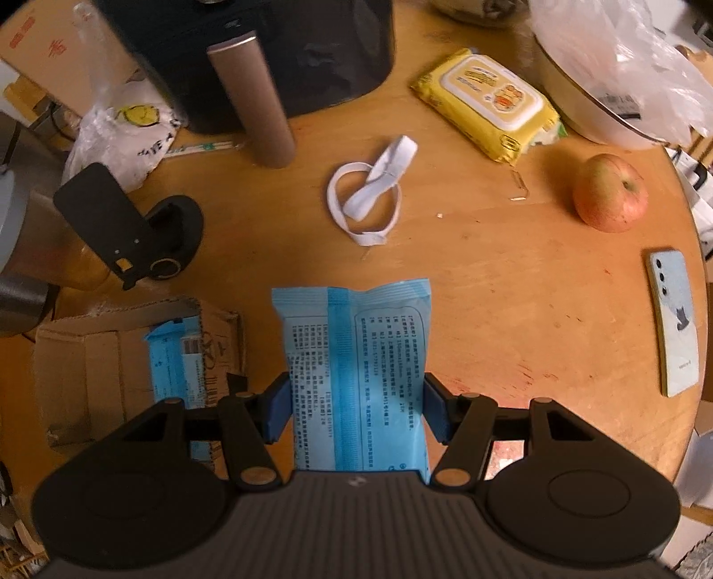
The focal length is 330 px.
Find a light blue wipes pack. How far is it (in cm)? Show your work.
Pixel: (355, 348)
Opposite edges: (290, 379), (423, 379)
Apparent span = 423 - 290 = 133 px
Physical span ~ 4.8 cm
Depth = focal length * physical span / apparent span = 330 * 4.8 / 133 = 11.9 cm
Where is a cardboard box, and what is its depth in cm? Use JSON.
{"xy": [92, 370], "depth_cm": 27.5}
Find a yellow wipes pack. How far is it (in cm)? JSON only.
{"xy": [493, 107], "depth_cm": 25.5}
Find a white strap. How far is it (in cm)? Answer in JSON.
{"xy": [384, 175], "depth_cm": 27.0}
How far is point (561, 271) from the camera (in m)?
0.265
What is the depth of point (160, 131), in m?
0.300
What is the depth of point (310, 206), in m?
0.294
